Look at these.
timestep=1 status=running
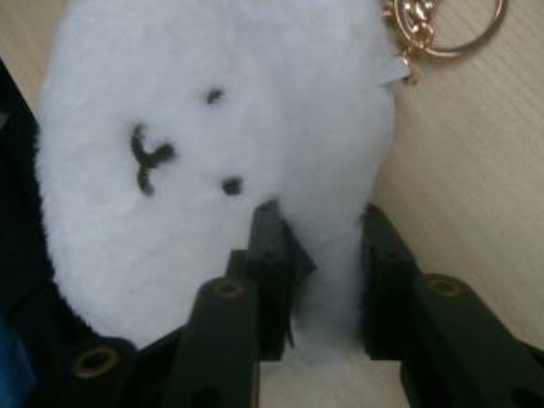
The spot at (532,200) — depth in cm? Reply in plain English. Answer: Measured from the camera, the spot at (532,200) is 9.3cm away.
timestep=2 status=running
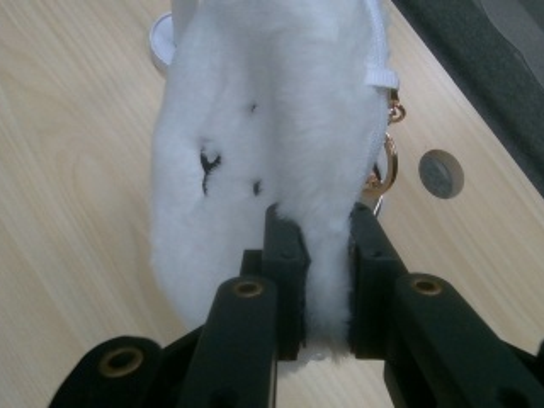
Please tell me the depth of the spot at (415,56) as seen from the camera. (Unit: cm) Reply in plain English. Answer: The camera sees the spot at (415,56) at a depth of 37.5cm.
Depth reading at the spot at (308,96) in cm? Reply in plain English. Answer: The distance between the lens and the spot at (308,96) is 8.6cm.
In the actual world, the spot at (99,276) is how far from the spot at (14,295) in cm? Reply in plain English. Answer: distance from the spot at (99,276) to the spot at (14,295) is roughly 5.3cm
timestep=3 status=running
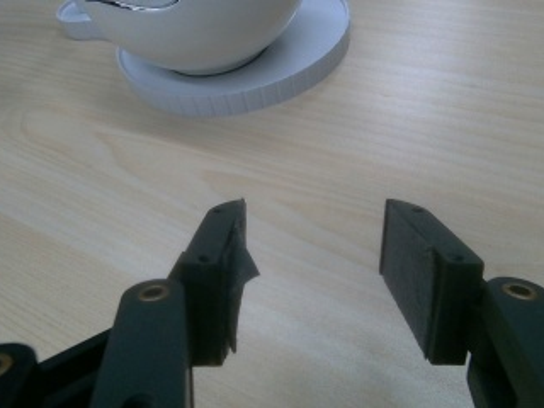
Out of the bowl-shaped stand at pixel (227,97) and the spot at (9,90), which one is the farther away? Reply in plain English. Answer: Out of the bowl-shaped stand at pixel (227,97) and the spot at (9,90), the one further from the camera is the spot at (9,90).
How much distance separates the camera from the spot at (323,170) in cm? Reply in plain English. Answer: The spot at (323,170) appears at a camera distance of 18.7cm.
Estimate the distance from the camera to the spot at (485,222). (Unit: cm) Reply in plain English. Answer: The photo places the spot at (485,222) at a depth of 15.6cm.
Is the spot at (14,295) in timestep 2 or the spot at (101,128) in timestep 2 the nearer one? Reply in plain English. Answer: Comparing the spot at (14,295) in timestep 2 with the spot at (101,128) in timestep 2, the nearer to the camera is the spot at (14,295) in timestep 2.
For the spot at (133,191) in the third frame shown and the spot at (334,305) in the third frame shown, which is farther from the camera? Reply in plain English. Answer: Of the spot at (133,191) in the third frame shown and the spot at (334,305) in the third frame shown, the more distant from the viewpoint is the spot at (133,191) in the third frame shown.
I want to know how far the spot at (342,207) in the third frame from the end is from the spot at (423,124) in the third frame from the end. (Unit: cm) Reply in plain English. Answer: From the spot at (342,207) in the third frame from the end to the spot at (423,124) in the third frame from the end it is 4.1cm.
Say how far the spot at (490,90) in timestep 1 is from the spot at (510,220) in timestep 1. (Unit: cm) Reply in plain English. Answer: Straight-line distance, the spot at (490,90) in timestep 1 to the spot at (510,220) in timestep 1: 3.5cm.
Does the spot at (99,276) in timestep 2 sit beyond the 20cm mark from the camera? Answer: Yes
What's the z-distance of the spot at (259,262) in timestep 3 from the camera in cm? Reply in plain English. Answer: Seen from the camera, the spot at (259,262) in timestep 3 lies at a depth of 16.0cm.
